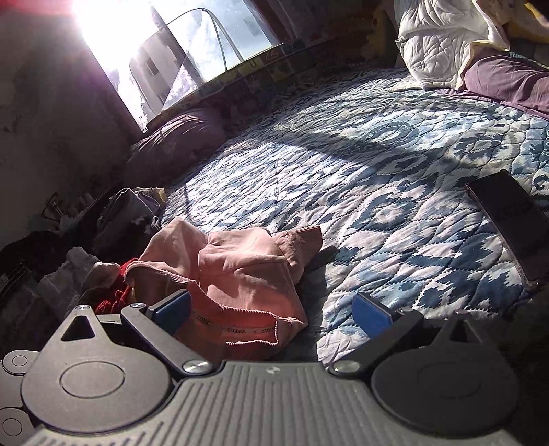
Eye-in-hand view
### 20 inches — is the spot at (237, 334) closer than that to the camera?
Yep

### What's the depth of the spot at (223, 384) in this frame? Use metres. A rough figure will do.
0.05 metres

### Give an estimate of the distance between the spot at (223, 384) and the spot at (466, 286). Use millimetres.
234 millimetres

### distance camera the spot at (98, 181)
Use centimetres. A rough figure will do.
198 centimetres

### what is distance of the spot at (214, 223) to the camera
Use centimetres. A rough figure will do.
57 centimetres

